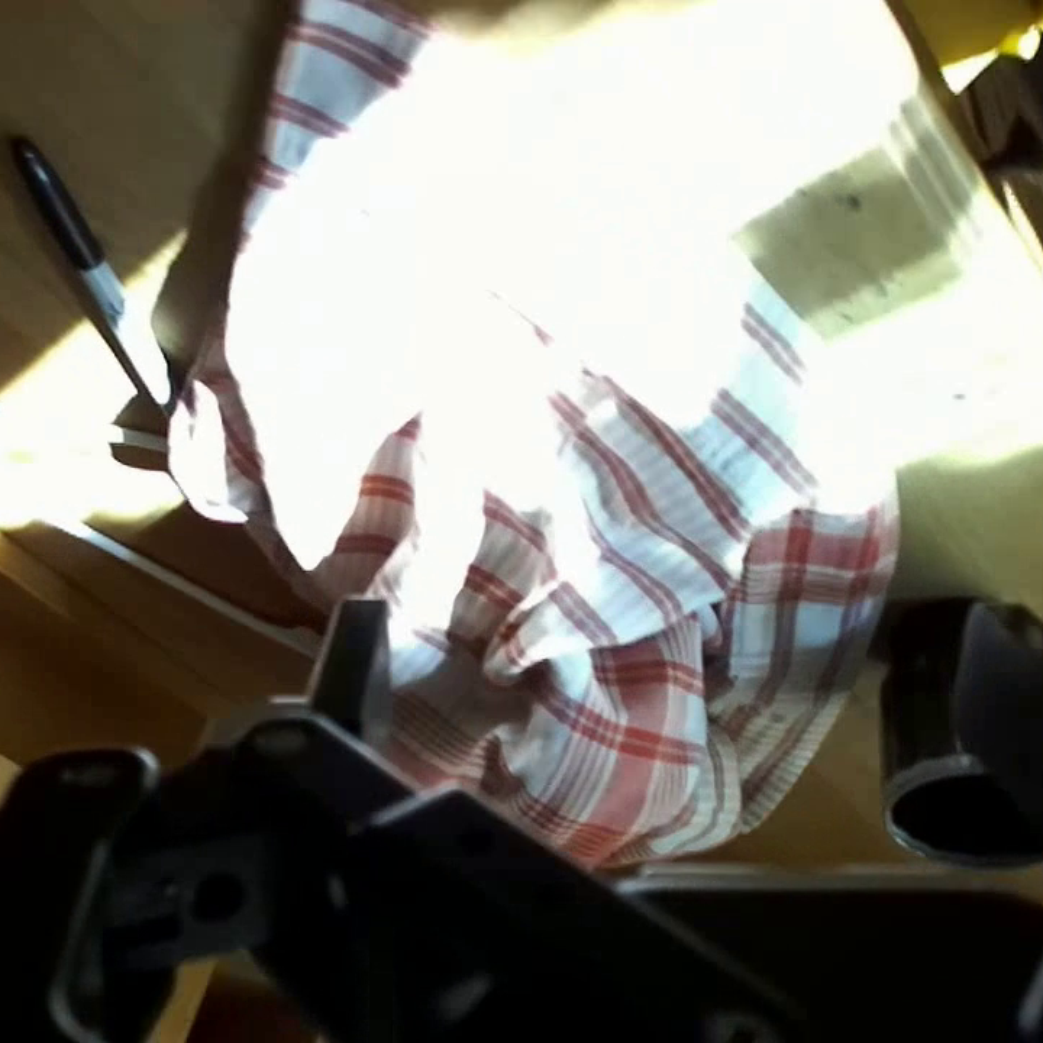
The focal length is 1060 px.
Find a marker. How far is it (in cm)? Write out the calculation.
Location: (131, 335)
Opposite edges: (12, 142), (170, 398)
Size in pixels = √((170 − 12)² + (398 − 142)²) = 301 px
Physical size ≈ 11.3 cm
Depth = focal length × physical size / size in pixels = 1060 × 11.3 / 301 = 39.8 cm
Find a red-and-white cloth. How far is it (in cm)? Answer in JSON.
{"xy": [503, 429], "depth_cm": 40.1}
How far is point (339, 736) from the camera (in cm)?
11.7
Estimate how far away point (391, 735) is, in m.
0.428
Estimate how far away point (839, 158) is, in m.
0.329
